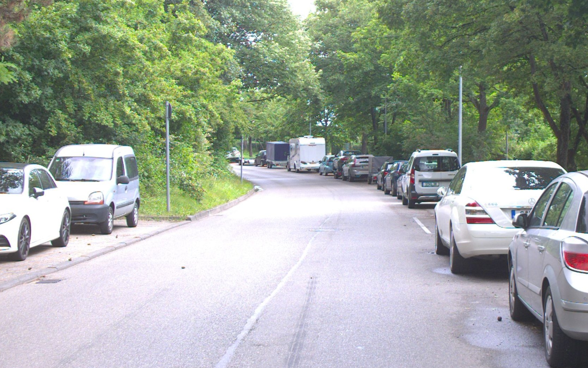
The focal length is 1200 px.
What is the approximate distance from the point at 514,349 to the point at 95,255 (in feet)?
33.1

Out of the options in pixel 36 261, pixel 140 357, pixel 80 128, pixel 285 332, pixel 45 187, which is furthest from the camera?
pixel 80 128

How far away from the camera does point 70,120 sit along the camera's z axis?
3054 cm

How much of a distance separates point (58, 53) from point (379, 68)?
38458 millimetres

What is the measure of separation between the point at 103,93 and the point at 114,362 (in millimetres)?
22221

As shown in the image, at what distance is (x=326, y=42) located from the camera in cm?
7531

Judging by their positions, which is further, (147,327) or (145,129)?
(145,129)

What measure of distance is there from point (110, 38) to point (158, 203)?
14.5 ft

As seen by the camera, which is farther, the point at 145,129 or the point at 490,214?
the point at 145,129

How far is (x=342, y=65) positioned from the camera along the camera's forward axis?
7673cm

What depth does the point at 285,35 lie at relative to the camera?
70.2 meters

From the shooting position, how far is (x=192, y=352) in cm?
953

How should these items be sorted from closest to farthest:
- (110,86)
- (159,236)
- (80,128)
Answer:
(159,236) < (80,128) < (110,86)

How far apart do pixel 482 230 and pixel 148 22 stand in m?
23.5

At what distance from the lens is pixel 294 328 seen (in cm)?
1111

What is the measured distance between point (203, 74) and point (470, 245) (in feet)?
75.8

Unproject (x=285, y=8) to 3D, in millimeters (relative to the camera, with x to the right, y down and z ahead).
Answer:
(-457, -9587, 66163)

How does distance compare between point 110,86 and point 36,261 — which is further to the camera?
point 110,86

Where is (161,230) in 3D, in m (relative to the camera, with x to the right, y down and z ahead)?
(-2.80, 0.97, 25.51)

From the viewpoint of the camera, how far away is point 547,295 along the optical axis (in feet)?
31.0

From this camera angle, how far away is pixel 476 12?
106 ft

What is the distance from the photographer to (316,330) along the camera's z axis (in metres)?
10.8

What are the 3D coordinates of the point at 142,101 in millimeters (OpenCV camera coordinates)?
(-3995, -2163, 31852)
